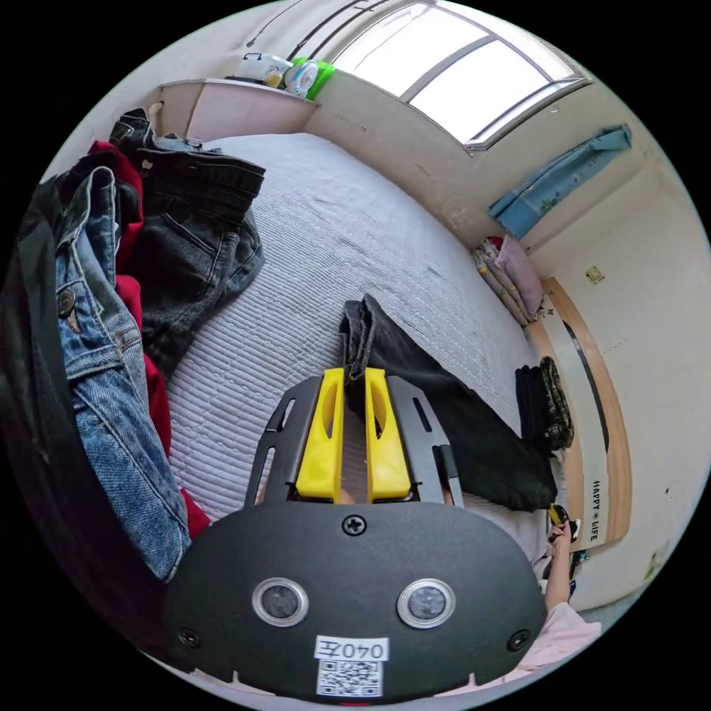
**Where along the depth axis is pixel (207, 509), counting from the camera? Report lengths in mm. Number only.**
171

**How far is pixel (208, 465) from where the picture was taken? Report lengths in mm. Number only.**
197

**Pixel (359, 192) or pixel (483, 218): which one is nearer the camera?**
pixel (359, 192)

